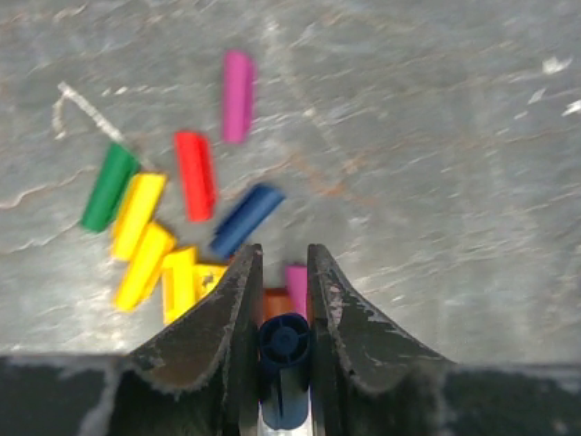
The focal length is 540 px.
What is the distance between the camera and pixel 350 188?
0.26 metres

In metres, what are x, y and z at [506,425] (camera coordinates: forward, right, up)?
(0.032, 0.013, -0.012)

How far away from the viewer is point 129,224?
24.6 cm

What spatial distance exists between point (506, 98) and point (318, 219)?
0.371 ft

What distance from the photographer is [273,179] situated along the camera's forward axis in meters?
0.26

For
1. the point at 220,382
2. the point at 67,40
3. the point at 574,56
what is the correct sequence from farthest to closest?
the point at 574,56
the point at 67,40
the point at 220,382

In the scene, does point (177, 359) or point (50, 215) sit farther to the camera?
point (50, 215)

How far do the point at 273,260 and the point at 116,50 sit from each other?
12.4 cm

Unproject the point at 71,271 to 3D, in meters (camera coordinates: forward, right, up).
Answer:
(0.254, -0.102, -0.025)

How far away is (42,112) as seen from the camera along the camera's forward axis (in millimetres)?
247

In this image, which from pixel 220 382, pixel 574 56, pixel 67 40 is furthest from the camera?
pixel 574 56

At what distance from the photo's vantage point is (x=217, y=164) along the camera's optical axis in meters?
0.26

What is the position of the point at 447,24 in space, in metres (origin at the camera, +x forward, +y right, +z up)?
(0.262, 0.078, 0.096)

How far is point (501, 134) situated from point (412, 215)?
0.06 metres

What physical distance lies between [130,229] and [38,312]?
0.197ft

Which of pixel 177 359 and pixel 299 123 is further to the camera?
pixel 299 123

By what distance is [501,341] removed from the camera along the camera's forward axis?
0.28 meters

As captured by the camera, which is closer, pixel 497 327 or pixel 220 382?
pixel 220 382

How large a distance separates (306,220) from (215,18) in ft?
0.35

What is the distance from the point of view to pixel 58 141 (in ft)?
0.82

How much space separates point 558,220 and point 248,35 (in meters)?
0.18

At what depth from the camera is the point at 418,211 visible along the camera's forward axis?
0.878 feet

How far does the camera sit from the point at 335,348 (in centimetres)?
8.2
